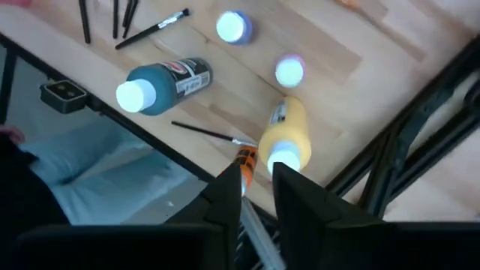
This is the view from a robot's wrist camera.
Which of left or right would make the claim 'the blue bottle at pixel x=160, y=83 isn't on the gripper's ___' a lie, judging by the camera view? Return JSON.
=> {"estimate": "left"}
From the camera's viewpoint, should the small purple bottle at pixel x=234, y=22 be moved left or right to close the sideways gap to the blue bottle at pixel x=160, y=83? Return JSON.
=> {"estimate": "left"}
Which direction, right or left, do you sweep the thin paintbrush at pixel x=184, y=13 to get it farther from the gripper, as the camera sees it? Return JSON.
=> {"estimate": "left"}
